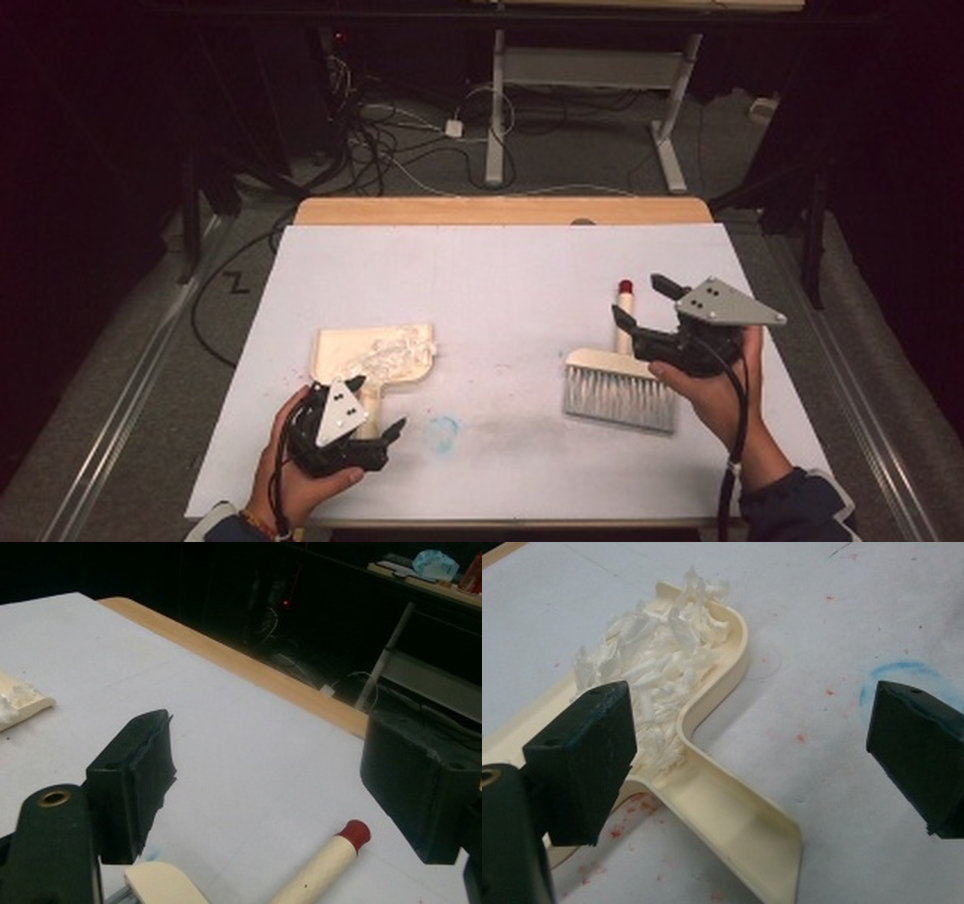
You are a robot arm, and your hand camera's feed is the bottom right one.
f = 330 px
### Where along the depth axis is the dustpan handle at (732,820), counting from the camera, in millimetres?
138

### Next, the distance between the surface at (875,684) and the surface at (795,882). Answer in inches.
3.9

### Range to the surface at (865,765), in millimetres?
136

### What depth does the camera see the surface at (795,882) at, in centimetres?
11.9

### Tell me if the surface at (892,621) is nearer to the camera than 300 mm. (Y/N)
Y

